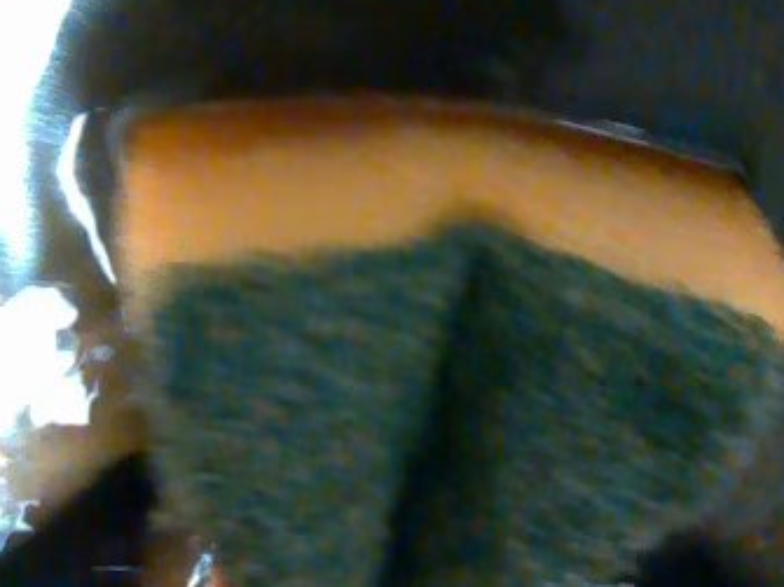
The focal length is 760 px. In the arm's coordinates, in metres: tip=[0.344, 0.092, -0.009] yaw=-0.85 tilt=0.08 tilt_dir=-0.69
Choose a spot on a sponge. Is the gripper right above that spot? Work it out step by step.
Sponge: pixel (464, 312)
Going straight down, the gripper lands at: (351, 478)
Offset right in the picture ≈ 0.007 m
Offset up in the picture ≈ 0.039 m
Picture right, in the arm's axes = (cos(yaw), sin(yaw)) = (cos(-0.85), sin(-0.85)) = (0.660, -0.751)
Picture up, in the arm's axes = (-sin(yaw), cos(yaw)) = (0.751, 0.660)
Move = offset right × picture right + offset up × picture up = 0.007 × (0.660, -0.751) + 0.039 × (0.751, 0.660) = (0.034, 0.020) m
Target = tip + move = (0.344, 0.092) + (0.034, 0.020) = (0.378, 0.112) m
Distance to move = √(0.034² + 0.020²) = 0.039 m
Lined up (within 0.02 m)? 0.039 ≥ 0.02, so no
